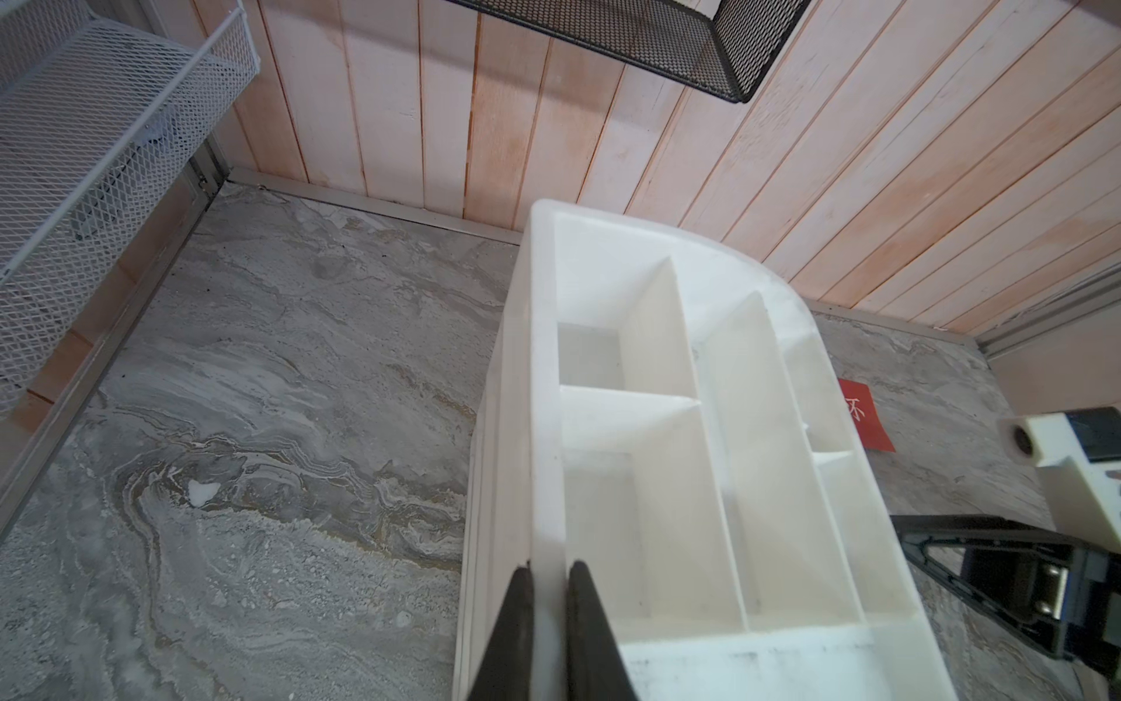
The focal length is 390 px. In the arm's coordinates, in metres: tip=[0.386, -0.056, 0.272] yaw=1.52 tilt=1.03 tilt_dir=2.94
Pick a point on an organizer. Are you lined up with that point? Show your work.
Organizer: at (543, 364)
Where the gripper would land if lowered straight down: (551, 581)
Gap right in the image ≈ -0.005 m
Gap up in the image ≈ 0.049 m
Image right, in the arm's axes = (cos(yaw), sin(yaw)) = (cos(1.52), sin(1.52)) = (0.051, 0.999)
Image up, in the arm's axes = (-sin(yaw), cos(yaw)) = (-0.999, 0.051)
Move = gap right · image right + gap up · image up = -0.005 · (0.051, 0.999) + 0.049 · (-0.999, 0.051) = (-0.049, -0.002) m
Goal = tip + move = (0.386, -0.056) + (-0.049, -0.002) = (0.337, -0.058) m
Length of the move = √((-0.049)² + (-0.002)²) = 0.049 m
Lined up (within 0.02 m)? 0.049 ≥ 0.02, so no
